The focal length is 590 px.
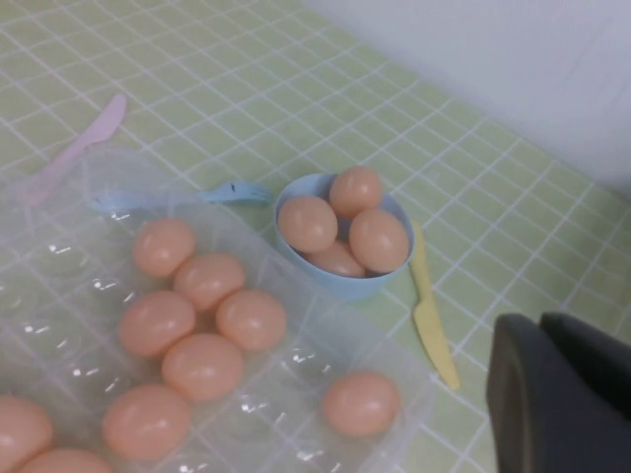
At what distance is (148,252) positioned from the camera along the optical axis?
17.25 inches

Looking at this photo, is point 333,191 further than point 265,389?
Yes

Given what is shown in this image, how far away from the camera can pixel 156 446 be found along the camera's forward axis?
0.354 meters

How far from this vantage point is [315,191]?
527 millimetres

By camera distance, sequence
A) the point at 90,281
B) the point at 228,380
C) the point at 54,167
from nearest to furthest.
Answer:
the point at 228,380
the point at 90,281
the point at 54,167

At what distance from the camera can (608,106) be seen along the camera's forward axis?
0.650 m

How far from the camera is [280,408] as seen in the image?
0.416 m

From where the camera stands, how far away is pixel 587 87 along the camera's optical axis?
0.655 meters

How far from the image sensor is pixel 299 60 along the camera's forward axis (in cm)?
74.7

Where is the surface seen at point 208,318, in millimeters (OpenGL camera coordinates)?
(-72, -56, -436)

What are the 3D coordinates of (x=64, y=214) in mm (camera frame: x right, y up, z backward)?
(-199, 24, -492)

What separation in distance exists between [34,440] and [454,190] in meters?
0.461

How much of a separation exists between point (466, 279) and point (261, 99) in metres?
0.307

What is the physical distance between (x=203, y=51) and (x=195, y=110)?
12.0 centimetres

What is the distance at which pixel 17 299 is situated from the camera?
0.433 meters

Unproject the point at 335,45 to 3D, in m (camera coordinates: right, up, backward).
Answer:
(0.037, 0.261, -0.791)

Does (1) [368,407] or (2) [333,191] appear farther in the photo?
(2) [333,191]

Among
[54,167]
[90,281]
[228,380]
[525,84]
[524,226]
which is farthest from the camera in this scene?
[525,84]

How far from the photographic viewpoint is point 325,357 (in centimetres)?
45.0

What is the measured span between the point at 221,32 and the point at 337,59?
151 mm

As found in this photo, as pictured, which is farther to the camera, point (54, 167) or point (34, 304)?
point (54, 167)

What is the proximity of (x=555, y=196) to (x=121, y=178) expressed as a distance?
459mm

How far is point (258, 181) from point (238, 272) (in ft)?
0.514
